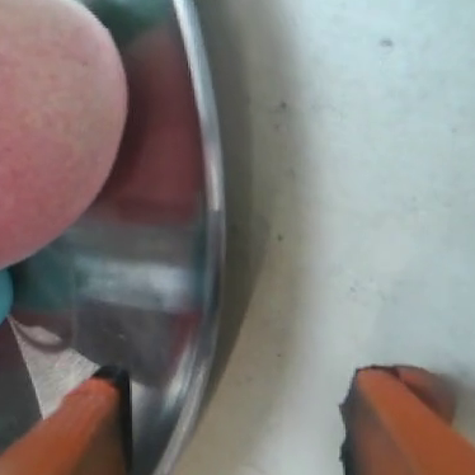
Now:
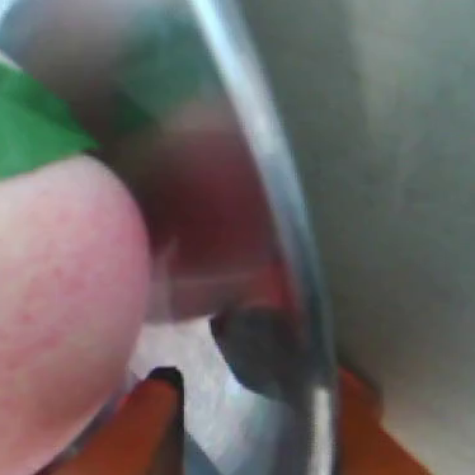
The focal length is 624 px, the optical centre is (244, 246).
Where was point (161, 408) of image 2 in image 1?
on the gripper
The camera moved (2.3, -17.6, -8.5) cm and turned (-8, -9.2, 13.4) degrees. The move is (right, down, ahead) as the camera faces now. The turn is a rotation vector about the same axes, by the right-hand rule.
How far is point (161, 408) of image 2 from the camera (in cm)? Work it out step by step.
Same point in image 1: it moves with the camera, so can't triangulate
Estimated depth ≈ 9.8 cm
